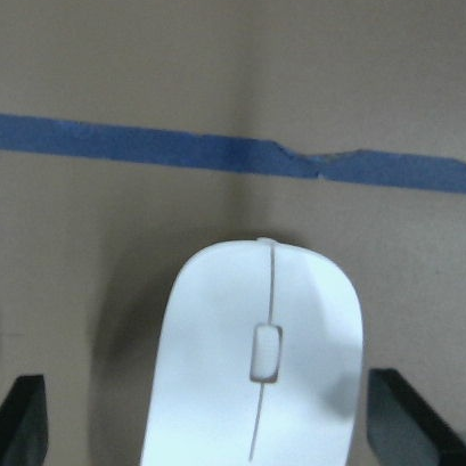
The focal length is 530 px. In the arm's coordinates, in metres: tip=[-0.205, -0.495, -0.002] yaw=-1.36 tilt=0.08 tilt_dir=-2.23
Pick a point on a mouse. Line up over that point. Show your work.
Mouse: at (259, 364)
Spot straight below the gripper: (203, 383)
Gap right in the picture ≈ 0.012 m
Gap up in the picture ≈ 0.017 m
Picture right, in the arm's axes = (cos(yaw), sin(yaw)) = (cos(-1.36), sin(-1.36)) = (0.209, -0.978)
Picture up, in the arm's axes = (-sin(yaw), cos(yaw)) = (0.978, 0.209)
Move = gap right × picture right + gap up × picture up = 0.012 × (0.209, -0.978) + 0.017 × (0.978, 0.209) = (0.019, -0.008) m
Target = tip + move = (-0.205, -0.495) + (0.019, -0.008) = (-0.186, -0.503) m
Length of the move = √(0.019² + (-0.008)²) = 0.021 m
Already lined up (within 0.02 m)? 0.021 ≥ 0.02, so no
